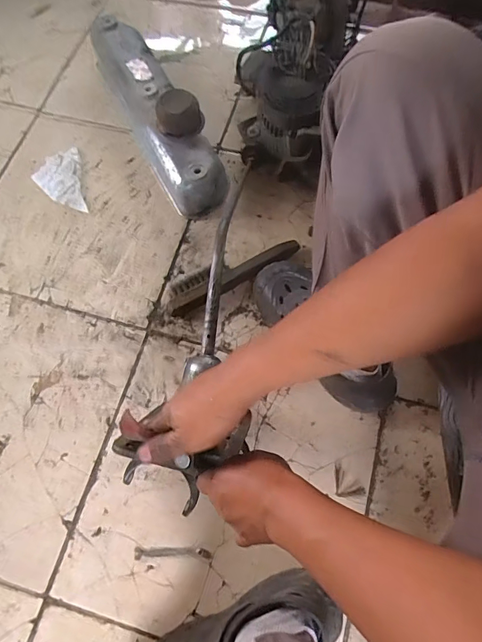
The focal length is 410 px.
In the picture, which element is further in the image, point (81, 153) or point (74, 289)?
point (81, 153)

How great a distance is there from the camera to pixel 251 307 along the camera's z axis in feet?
2.304

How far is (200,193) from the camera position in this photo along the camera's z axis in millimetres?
709

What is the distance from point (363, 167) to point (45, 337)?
59.3 centimetres

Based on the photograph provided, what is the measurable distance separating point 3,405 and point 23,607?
0.287 meters

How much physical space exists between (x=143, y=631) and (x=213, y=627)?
11.4 centimetres

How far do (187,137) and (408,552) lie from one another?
690 mm

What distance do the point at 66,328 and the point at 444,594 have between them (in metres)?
0.648

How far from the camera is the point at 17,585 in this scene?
0.578 meters

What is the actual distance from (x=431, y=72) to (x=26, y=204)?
2.468ft

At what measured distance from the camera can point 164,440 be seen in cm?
38.4

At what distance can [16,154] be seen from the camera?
2.782 feet

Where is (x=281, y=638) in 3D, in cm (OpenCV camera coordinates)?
(4.2, 33.3, 43.1)

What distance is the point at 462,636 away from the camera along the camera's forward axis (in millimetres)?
202

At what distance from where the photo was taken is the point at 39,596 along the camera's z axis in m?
0.573

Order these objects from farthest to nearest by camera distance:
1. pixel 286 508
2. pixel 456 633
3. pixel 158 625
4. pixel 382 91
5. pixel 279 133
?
pixel 279 133, pixel 158 625, pixel 286 508, pixel 382 91, pixel 456 633

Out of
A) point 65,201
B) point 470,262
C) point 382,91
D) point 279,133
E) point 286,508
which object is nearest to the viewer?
point 470,262

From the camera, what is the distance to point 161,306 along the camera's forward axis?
0.708m

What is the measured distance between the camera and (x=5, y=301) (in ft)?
2.388

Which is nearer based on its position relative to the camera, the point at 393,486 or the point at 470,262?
the point at 470,262

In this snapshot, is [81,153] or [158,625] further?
[81,153]

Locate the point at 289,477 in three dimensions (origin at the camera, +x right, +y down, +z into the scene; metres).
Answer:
(0.040, 0.129, 0.338)

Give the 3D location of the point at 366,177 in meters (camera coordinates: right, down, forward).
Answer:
(0.098, -0.112, 0.317)
